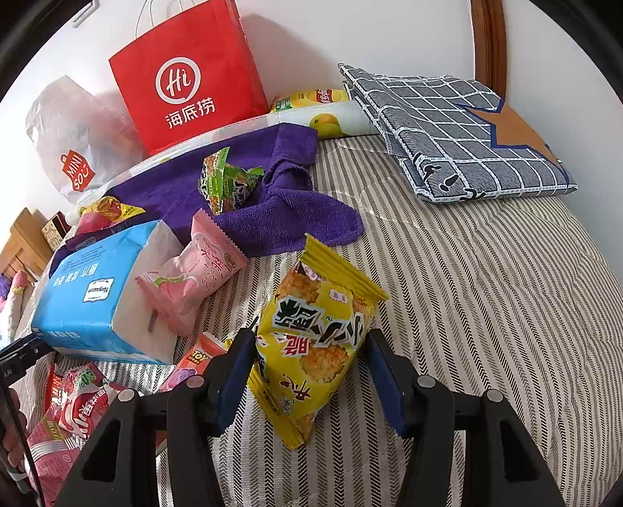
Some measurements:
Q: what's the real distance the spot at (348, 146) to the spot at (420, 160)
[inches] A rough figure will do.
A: around 6 in
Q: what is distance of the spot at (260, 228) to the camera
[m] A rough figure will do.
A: around 0.16 m
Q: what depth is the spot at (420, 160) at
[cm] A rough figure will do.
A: around 18 cm
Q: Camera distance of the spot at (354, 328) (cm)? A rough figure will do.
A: around 10 cm
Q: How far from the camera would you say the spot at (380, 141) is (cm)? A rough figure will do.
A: around 30 cm
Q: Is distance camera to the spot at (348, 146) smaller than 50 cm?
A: yes
